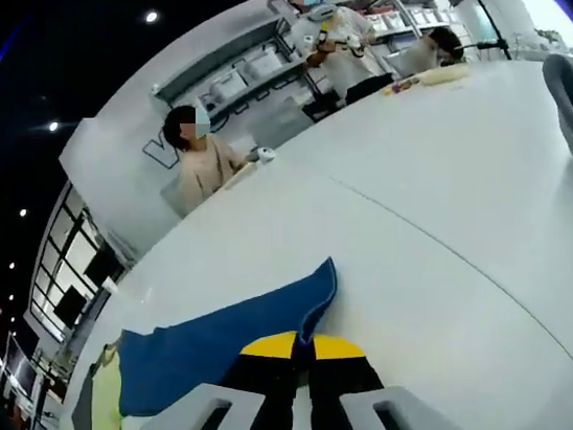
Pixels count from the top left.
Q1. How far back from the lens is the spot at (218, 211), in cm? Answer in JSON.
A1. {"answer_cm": 61.4}

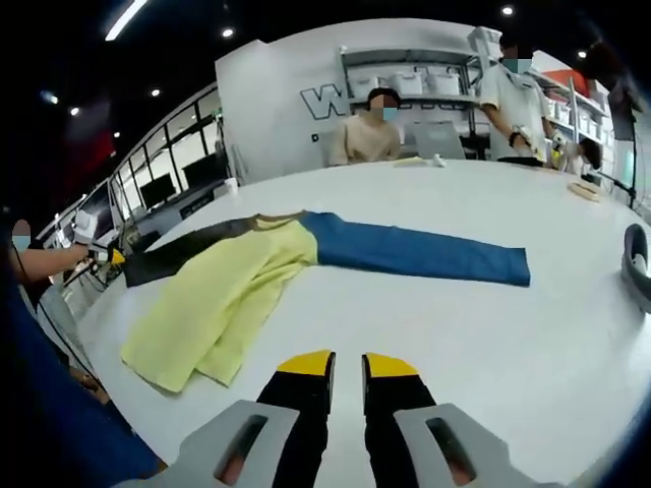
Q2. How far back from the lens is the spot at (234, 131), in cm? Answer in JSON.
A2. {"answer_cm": 226.9}

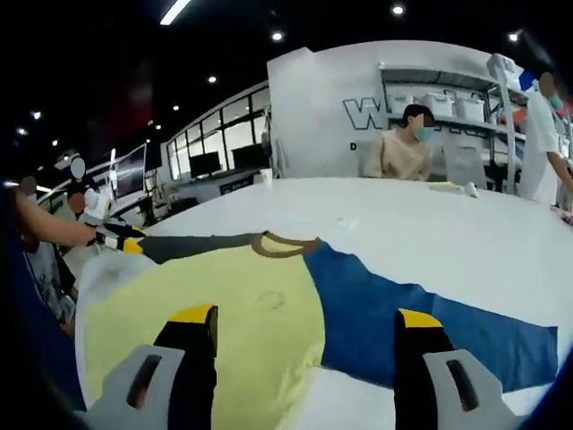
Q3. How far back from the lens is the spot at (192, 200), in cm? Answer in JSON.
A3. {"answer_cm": 249.2}

